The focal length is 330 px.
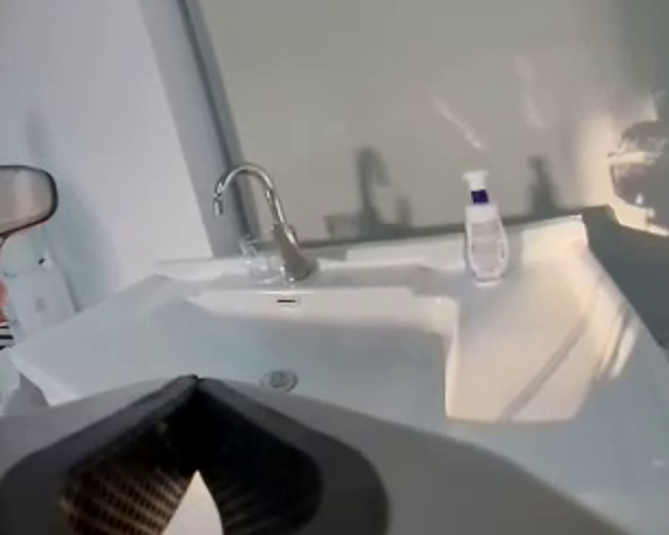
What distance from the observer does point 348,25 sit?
0.639 m

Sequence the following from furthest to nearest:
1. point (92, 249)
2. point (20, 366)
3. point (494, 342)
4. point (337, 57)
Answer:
point (92, 249)
point (337, 57)
point (20, 366)
point (494, 342)

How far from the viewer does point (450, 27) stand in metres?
0.593

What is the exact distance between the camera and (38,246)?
3.616 ft

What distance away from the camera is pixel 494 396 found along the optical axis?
1.092ft

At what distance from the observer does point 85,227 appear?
1019 millimetres

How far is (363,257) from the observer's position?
659 mm

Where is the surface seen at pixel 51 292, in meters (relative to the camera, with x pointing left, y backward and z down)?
(1.255, -1.126, 0.159)

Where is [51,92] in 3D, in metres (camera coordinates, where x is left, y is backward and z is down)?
(1.039, -0.821, -0.674)

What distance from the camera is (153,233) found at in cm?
88.7

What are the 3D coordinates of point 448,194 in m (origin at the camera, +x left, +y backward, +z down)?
(-0.249, -0.729, -0.149)

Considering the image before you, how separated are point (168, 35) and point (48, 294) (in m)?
1.249

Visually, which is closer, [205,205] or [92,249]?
[205,205]

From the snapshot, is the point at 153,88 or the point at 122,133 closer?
the point at 153,88

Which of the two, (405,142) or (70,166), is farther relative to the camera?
(70,166)

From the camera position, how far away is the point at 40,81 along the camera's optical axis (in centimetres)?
82.2

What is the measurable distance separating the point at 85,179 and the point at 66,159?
15.2cm

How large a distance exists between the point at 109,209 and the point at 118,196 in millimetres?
82

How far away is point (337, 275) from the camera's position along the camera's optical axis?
0.653 m

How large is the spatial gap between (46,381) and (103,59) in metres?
0.923

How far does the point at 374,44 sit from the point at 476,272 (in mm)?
504

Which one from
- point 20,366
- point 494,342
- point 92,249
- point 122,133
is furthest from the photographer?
point 92,249

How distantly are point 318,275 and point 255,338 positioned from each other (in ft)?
0.588
